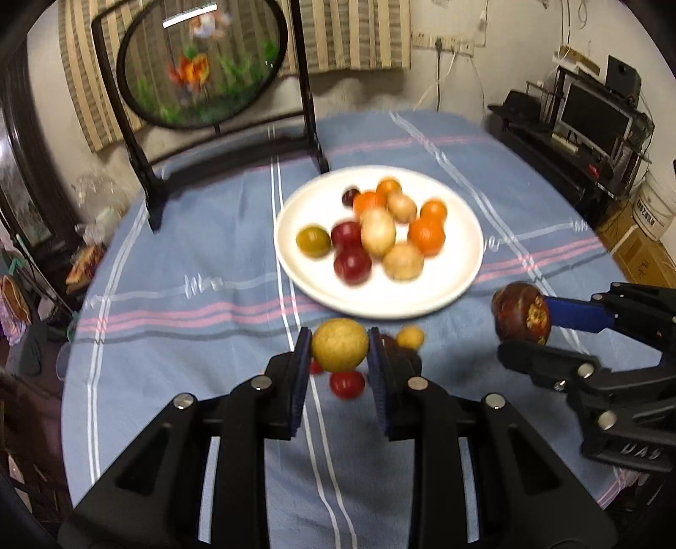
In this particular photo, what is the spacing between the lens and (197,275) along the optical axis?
1.015 ft

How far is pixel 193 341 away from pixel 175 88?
15.85 inches

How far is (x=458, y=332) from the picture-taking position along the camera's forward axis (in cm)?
24.1

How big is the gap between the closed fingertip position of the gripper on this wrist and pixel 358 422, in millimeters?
124

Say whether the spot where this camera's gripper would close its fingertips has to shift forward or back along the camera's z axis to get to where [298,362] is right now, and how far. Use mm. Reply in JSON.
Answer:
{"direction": "back", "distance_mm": 37}

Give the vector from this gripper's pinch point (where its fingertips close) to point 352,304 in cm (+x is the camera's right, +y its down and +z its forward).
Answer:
(1.5, 0.2, 12.9)

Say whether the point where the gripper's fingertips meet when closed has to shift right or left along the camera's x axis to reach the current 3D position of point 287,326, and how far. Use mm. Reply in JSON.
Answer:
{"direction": "left", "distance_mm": 51}

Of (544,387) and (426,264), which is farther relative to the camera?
(426,264)

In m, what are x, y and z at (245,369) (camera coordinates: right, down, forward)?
(-0.092, 0.101, 0.233)

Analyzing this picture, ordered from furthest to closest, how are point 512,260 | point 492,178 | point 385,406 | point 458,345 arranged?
point 492,178, point 512,260, point 458,345, point 385,406

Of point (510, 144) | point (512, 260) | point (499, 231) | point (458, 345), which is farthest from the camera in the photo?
point (510, 144)

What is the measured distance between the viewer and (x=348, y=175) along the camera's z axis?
1.248 ft

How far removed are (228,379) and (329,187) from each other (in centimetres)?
28.9

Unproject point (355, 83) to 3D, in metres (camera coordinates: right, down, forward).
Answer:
(0.076, -0.784, 0.904)

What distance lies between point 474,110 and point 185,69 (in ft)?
4.320

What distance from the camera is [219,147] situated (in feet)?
1.847

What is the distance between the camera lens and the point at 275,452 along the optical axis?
0.181 metres

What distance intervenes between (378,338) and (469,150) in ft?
1.660

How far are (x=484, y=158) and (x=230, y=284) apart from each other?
0.508 meters

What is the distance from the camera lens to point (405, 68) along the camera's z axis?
0.752 meters

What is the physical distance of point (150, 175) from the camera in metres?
0.389

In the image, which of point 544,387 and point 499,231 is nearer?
point 544,387

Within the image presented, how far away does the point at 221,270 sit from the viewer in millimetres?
315

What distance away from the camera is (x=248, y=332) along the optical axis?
25.7 centimetres

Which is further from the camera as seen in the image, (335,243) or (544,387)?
(335,243)

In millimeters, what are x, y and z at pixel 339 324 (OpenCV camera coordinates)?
(1, 25, 112)

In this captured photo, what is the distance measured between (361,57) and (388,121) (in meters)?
0.420
